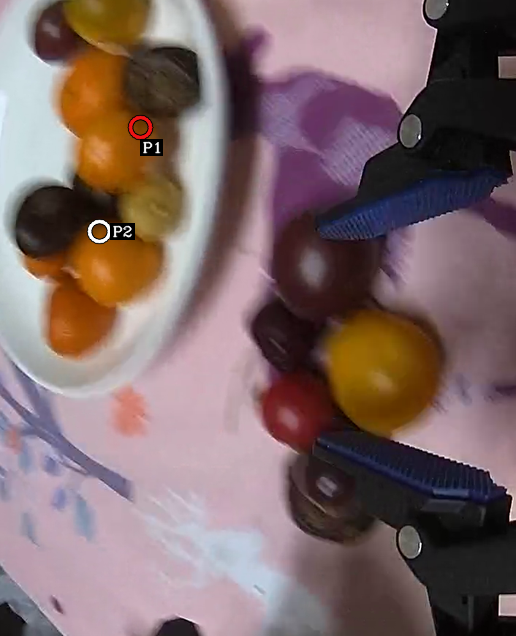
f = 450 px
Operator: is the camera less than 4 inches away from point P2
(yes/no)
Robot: No
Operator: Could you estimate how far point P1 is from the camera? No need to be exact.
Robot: 6 inches
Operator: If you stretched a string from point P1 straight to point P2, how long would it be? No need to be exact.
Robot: 2 inches
